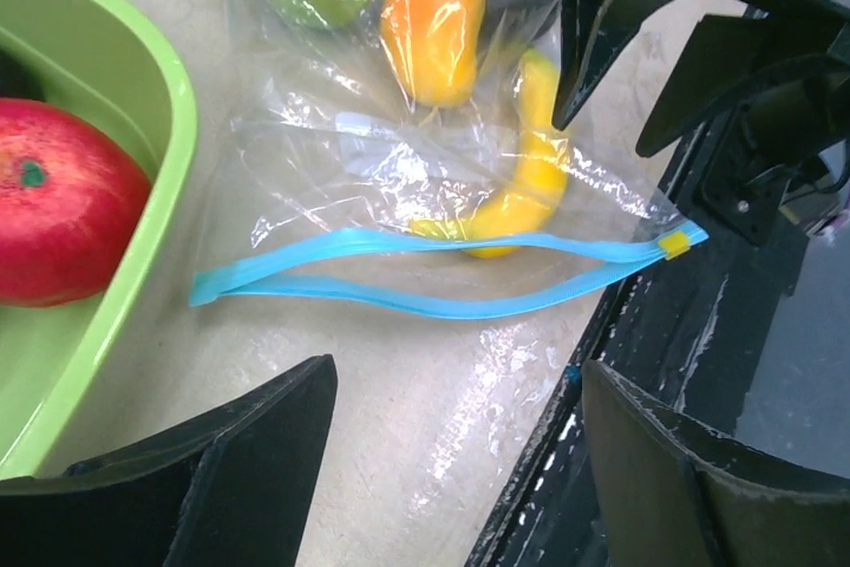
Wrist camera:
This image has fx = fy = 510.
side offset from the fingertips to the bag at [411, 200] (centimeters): left 3
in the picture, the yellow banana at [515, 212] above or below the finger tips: above
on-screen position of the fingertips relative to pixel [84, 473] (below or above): above
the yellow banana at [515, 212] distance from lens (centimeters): 30
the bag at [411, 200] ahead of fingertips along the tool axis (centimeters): 16
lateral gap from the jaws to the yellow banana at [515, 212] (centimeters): right 3
